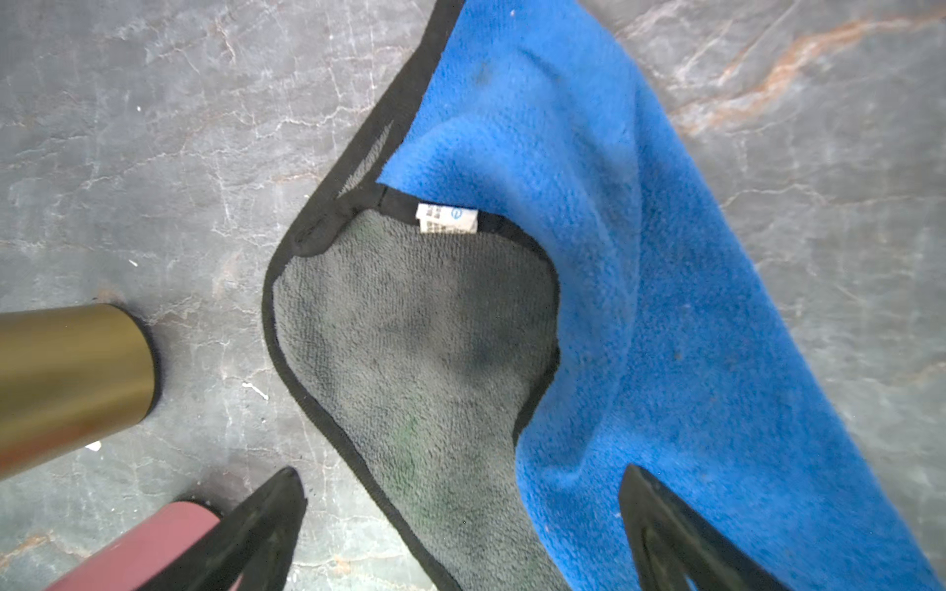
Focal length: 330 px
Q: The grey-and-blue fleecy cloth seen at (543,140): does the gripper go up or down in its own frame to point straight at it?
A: up
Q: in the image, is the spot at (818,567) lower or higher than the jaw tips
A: lower
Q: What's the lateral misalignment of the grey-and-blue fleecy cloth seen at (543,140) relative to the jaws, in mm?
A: 23 right
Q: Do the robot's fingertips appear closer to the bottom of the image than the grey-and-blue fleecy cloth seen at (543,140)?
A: yes
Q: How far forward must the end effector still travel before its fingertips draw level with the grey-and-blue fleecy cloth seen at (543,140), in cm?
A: 4.4
